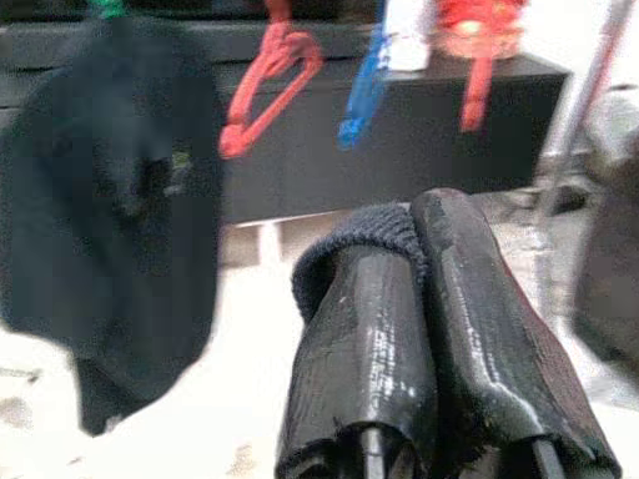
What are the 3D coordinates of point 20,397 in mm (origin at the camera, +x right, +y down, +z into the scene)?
(-626, 331, 1069)

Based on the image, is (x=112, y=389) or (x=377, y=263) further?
(x=112, y=389)

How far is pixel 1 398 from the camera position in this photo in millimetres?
1066

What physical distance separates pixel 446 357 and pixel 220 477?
3.266 feet

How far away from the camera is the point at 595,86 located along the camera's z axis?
893mm

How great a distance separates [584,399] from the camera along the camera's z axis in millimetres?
61

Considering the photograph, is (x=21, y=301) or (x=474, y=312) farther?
(x=21, y=301)

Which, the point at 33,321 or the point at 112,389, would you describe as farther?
the point at 112,389

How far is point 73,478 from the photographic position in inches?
36.52

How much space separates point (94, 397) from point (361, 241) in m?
0.84

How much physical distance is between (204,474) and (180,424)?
0.12m

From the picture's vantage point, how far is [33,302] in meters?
0.59

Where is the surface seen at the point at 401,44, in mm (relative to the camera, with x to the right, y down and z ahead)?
(194, -460, 1202)

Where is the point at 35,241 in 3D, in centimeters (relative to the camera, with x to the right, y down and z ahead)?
(-30.2, 0.2, 54.8)

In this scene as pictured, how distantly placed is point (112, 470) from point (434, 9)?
1.32 meters

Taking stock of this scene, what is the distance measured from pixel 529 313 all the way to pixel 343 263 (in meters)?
0.03

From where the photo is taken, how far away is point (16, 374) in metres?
1.11

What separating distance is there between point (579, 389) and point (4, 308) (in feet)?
2.21

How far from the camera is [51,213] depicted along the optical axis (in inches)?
21.36

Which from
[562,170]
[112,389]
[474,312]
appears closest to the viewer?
[474,312]

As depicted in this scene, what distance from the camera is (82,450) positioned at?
3.186ft

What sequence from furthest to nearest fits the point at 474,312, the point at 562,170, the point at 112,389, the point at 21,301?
the point at 562,170 → the point at 112,389 → the point at 21,301 → the point at 474,312

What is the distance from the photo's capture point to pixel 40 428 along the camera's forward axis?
1010 mm
